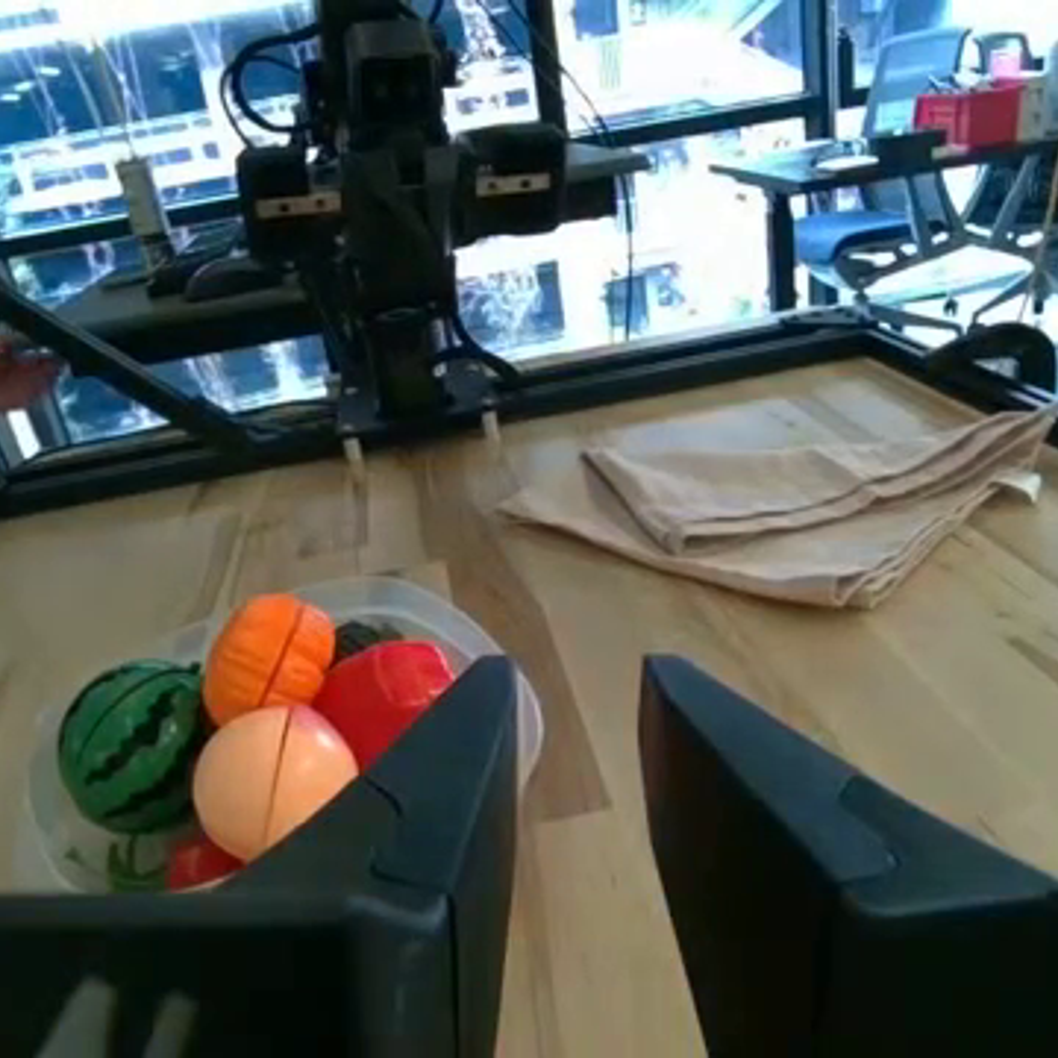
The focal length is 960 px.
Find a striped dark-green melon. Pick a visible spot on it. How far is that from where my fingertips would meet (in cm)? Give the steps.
Where the fingertips would meet: pixel (595, 698), depth ≈ 10.9 cm
Striped dark-green melon: pixel (133, 733), depth ≈ 31.5 cm
Ahead = object depth − fingertip depth = 31.5 − 10.9 = 20.6 cm
Right of the fingertips ≈ -13.3 cm
Down from the fingertips ≈ 4.7 cm
Straight-line distance = √(ahead² + right² + down²) = √(20.6² + (-13.3)² + 4.7²) = 25.0 cm
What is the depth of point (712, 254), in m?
3.472
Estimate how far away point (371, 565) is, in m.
0.546
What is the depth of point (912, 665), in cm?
38.1
